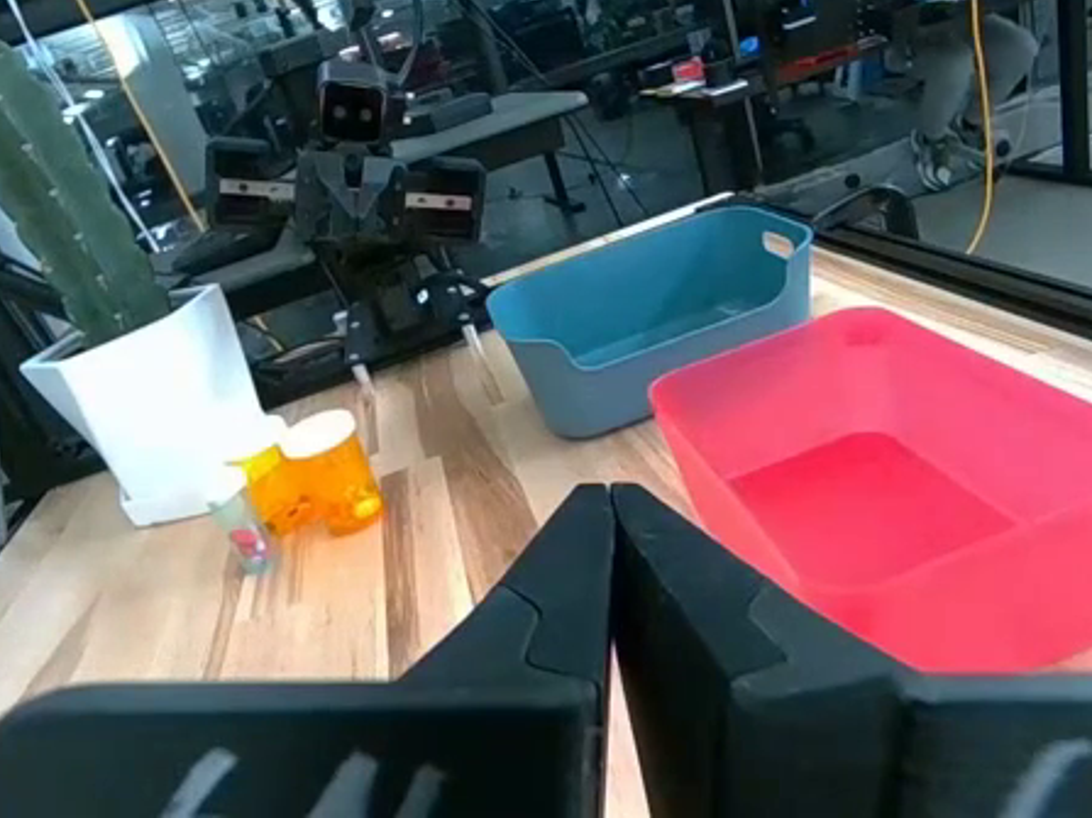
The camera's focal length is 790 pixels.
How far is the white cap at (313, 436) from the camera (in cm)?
48.5
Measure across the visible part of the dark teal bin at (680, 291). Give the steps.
True span ≈ 18.8 cm
Edge pixels: (521, 371), (808, 259)
Span in the image = √((808 - 521)² + (371 - 259)²) = 308 px
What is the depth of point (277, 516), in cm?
50.2
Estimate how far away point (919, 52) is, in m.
2.447
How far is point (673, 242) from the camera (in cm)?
60.2
